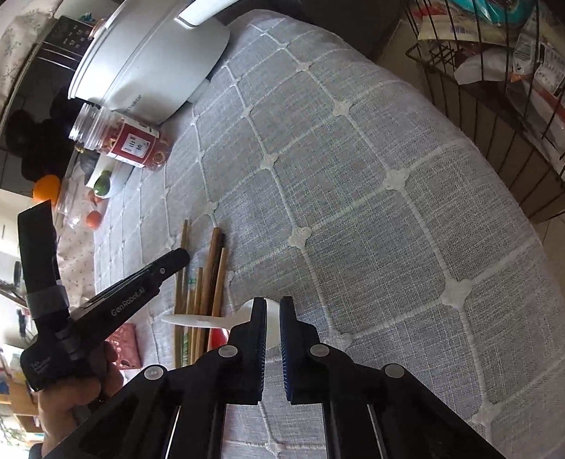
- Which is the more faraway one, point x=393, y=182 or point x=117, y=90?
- Point x=117, y=90, I'd say.
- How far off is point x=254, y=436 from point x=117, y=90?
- Straight line: 40.1 centimetres.
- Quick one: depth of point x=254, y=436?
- Looks like 13.4 centimetres.
